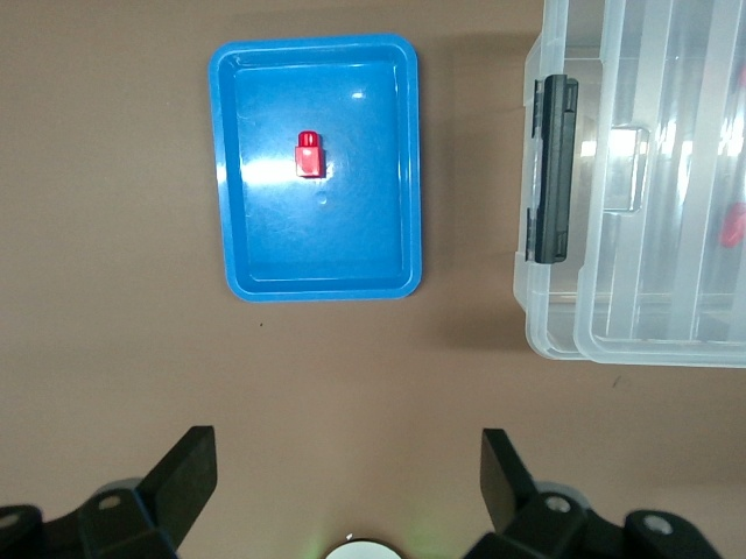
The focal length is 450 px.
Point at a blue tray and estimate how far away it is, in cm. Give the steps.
Pixel: (335, 235)
Edges: (311, 39), (324, 299)
Span in the image = √((324 − 311)² + (299 − 39)²) = 260 px
Physical span ≈ 32.7 cm
Distance from the camera = focal length × physical span ÷ span in the image = 450 × 32.7 ÷ 260 = 56.6 cm
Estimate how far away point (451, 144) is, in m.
0.597
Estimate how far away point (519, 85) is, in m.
0.581
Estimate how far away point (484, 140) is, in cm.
59.4
